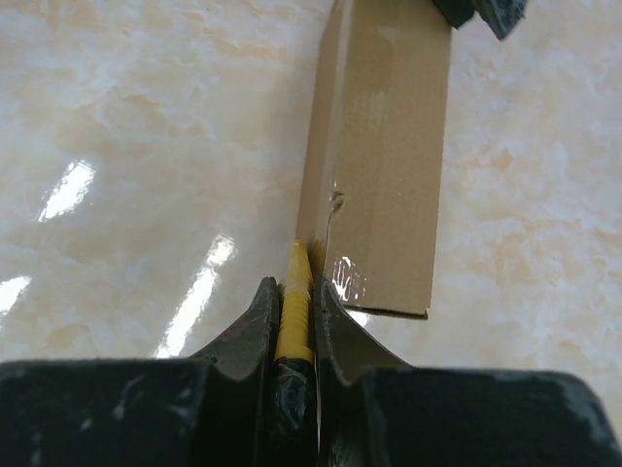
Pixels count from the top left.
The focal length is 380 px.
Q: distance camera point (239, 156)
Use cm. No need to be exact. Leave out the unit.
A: 25
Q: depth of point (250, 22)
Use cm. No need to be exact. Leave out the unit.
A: 26
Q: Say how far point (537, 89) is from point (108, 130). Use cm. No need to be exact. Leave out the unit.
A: 32
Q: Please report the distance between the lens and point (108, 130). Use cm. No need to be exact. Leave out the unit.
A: 24
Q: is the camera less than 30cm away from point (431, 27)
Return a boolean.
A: true
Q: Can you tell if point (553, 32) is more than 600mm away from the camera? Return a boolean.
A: false
